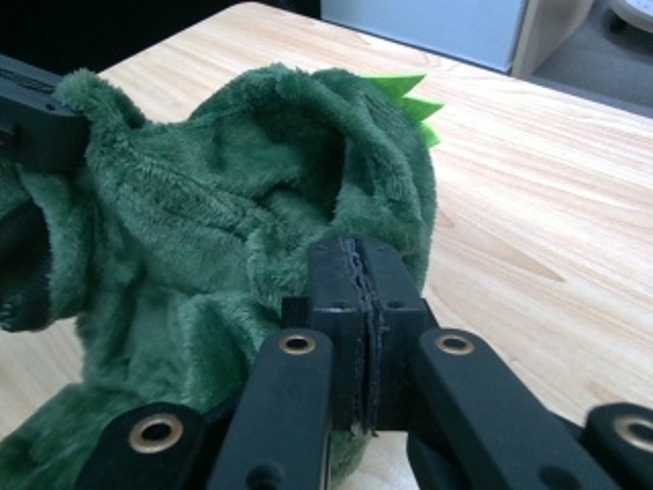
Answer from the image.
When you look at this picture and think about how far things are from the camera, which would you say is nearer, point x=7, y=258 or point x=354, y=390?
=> point x=354, y=390
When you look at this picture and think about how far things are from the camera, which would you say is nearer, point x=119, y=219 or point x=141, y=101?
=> point x=119, y=219
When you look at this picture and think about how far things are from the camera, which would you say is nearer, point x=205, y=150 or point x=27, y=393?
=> point x=205, y=150
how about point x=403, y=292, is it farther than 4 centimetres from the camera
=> yes
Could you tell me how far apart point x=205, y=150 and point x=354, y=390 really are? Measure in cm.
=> 10.4
